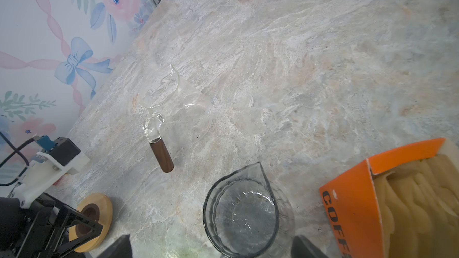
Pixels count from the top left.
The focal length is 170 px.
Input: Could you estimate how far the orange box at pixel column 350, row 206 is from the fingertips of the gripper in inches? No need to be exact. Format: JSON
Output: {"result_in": 6}
